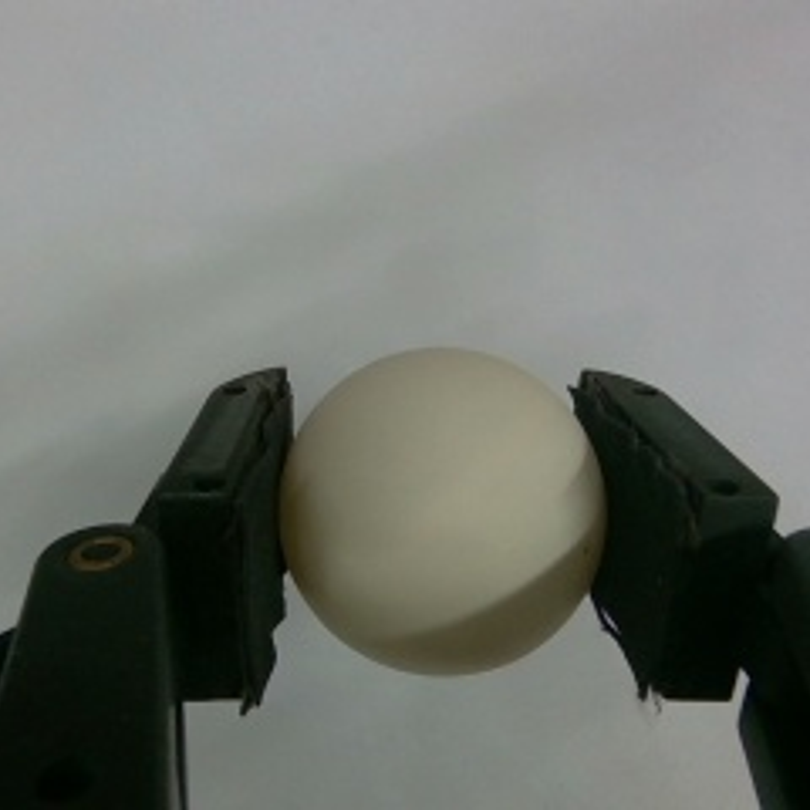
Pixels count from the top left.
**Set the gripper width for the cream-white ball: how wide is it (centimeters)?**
The cream-white ball: about 3.9 cm.

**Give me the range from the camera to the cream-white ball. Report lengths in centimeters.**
8.2 cm from the camera.

